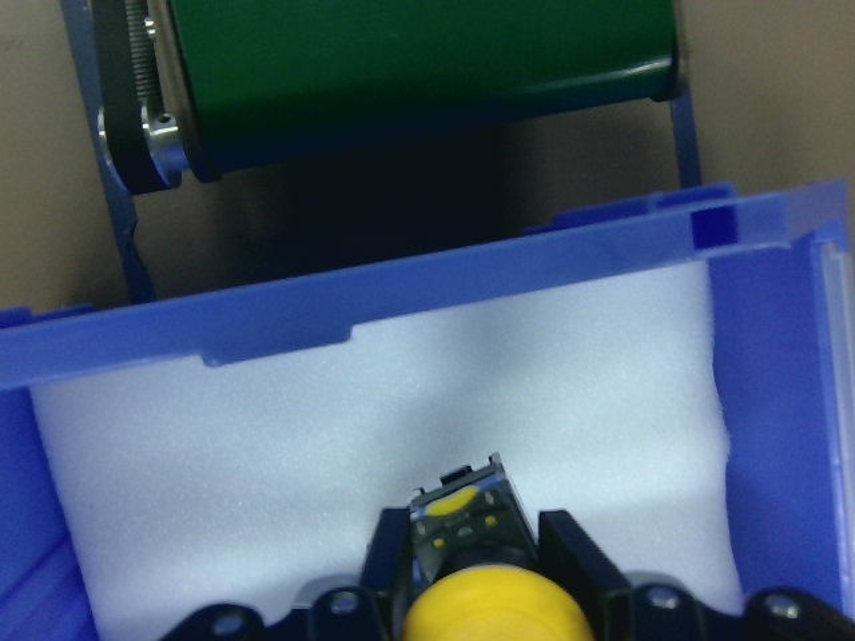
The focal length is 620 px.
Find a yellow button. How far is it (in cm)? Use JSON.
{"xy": [485, 601], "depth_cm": 11.2}
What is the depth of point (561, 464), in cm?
26.1
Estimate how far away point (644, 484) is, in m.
0.264
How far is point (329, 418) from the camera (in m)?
0.249
